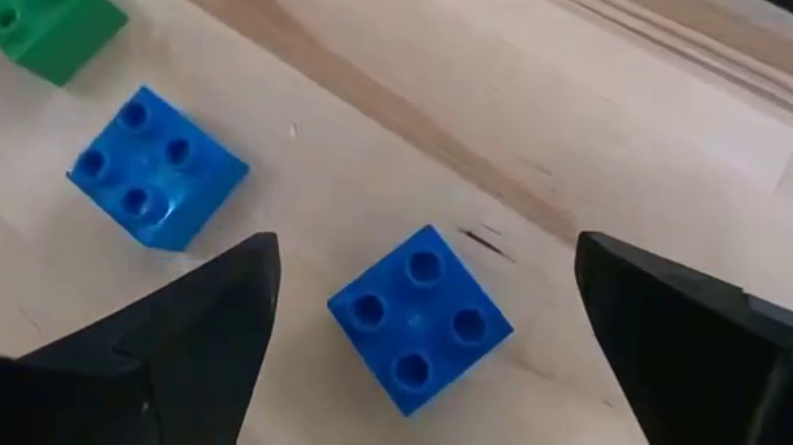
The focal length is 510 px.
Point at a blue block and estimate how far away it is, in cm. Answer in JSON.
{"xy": [424, 322], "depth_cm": 11.6}
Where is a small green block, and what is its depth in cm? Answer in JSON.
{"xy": [31, 2], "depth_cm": 15.0}
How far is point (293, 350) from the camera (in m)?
0.137
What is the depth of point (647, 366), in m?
0.083
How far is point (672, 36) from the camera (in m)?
0.150
